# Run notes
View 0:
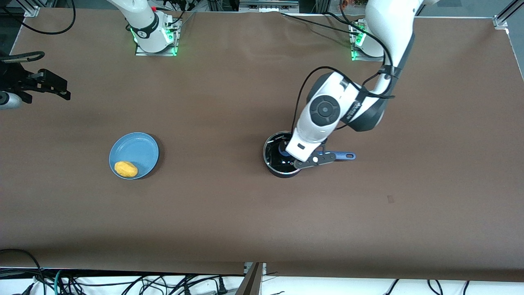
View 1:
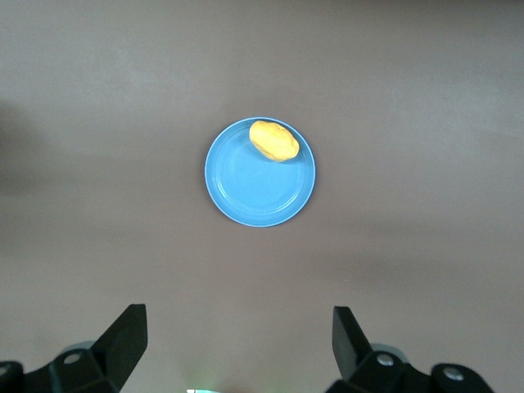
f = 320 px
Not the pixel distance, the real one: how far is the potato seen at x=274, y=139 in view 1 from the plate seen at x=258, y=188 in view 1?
Around 106 millimeters
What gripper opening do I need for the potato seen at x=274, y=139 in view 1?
Around 59 millimeters
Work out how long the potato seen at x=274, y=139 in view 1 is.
Around 89 millimeters
